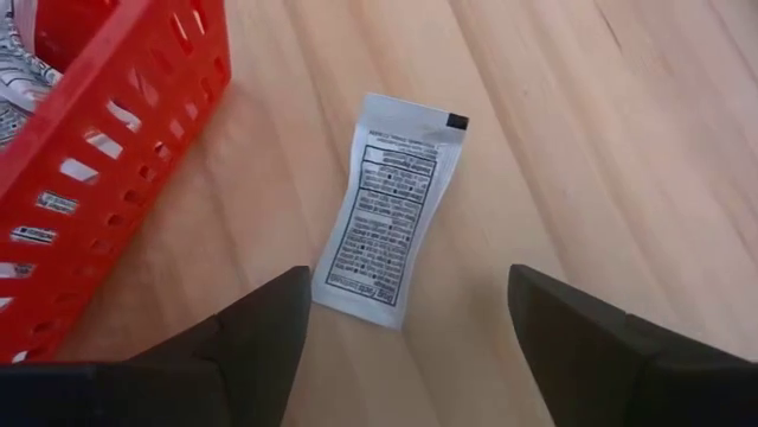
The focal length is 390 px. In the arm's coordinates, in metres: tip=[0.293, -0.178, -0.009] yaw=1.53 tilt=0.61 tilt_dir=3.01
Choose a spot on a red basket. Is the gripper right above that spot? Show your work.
Red basket: pixel (96, 141)
Going straight down, the gripper lands at: (412, 282)
Gap right in the picture ≈ -0.067 m
Gap up in the picture ≈ 0.022 m
Picture right, in the arm's axes = (cos(yaw), sin(yaw)) = (cos(1.53), sin(1.53)) = (0.041, 0.999)
Picture up, in the arm's axes = (-sin(yaw), cos(yaw)) = (-0.999, 0.041)
Move = gap right × picture right + gap up × picture up = -0.067 × (0.041, 0.999) + 0.022 × (-0.999, 0.041) = (-0.025, -0.066) m
New position = tip + move = (0.293, -0.178) + (-0.025, -0.066) = (0.268, -0.244) m
Length of the move = √((-0.025)² + (-0.066)²) = 0.071 m
Lined up (within 0.02 m)? 0.071 ≥ 0.02, so no
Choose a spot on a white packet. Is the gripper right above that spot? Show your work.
White packet: pixel (389, 214)
Going straight down, the gripper lands at: (412, 282)
Gap right in the picture ≈ -0.007 m
Gap up in the picture ≈ 0.020 m
Picture right, in the arm's axes = (cos(yaw), sin(yaw)) = (cos(1.53), sin(1.53)) = (0.041, 0.999)
Picture up, in the arm's axes = (-sin(yaw), cos(yaw)) = (-0.999, 0.041)
Move = gap right × picture right + gap up × picture up = -0.007 × (0.041, 0.999) + 0.020 × (-0.999, 0.041) = (-0.020, -0.006) m
New position = tip + move = (0.293, -0.178) + (-0.020, -0.006) = (0.273, -0.184) m
Length of the move = √((-0.020)² + (-0.006)²) = 0.021 m
Lined up (within 0.02 m)? 0.021 ≥ 0.02, so no
